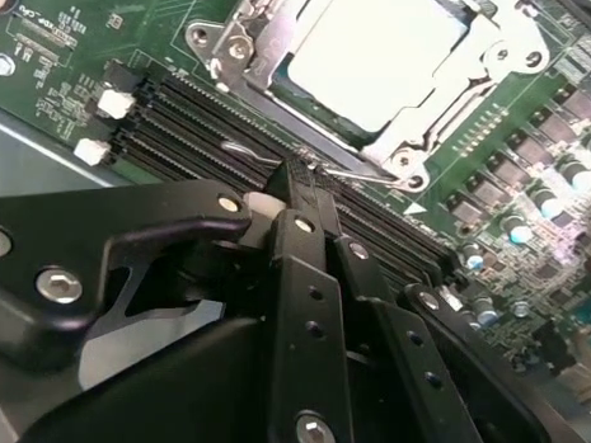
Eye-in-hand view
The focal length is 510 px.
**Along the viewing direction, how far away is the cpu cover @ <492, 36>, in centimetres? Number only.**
15.8

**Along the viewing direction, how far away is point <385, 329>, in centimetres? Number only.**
9.4

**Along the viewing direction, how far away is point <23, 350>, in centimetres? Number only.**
6.4

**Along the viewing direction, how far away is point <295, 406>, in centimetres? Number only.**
6.6

